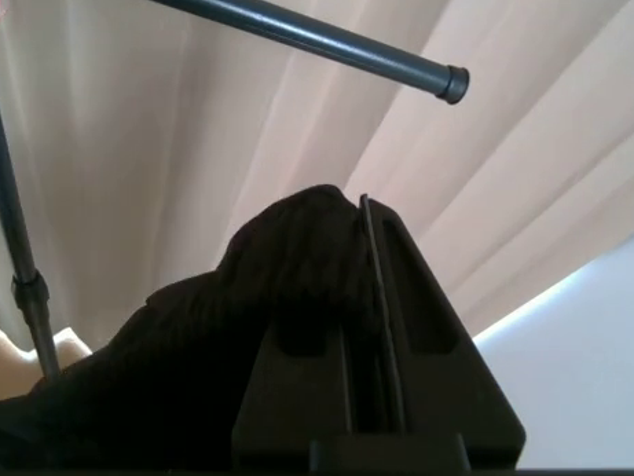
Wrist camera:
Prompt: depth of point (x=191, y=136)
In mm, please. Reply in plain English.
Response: Approximately 683 millimeters.

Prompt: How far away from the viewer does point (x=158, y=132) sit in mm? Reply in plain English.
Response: It's about 670 millimeters away.

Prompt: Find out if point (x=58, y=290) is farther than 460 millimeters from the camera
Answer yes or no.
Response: Yes.

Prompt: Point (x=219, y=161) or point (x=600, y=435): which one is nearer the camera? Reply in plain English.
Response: Point (x=219, y=161) sits closer.

